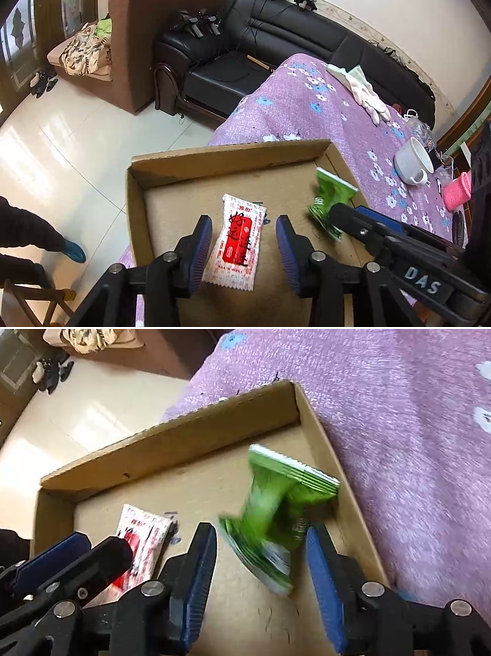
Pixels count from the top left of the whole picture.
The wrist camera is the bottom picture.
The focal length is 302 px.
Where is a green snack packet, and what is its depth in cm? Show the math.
Position in the image: (278, 508)
Endpoints: (250, 571), (299, 461)
Apparent span = √((299 − 250)² + (571 − 461)²) = 120 px
Actual span ≈ 6.0 cm
Distance = focal length × actual span / apparent span = 302 × 6.0 / 120 = 15.1 cm
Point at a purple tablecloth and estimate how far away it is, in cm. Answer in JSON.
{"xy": [435, 369], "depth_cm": 18.2}
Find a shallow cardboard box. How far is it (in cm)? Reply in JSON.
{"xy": [165, 447], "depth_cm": 18.2}
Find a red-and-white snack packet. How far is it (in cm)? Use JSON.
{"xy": [142, 535], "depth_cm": 16.9}
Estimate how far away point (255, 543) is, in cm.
14.3
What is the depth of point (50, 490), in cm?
19.1
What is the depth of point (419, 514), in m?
0.14
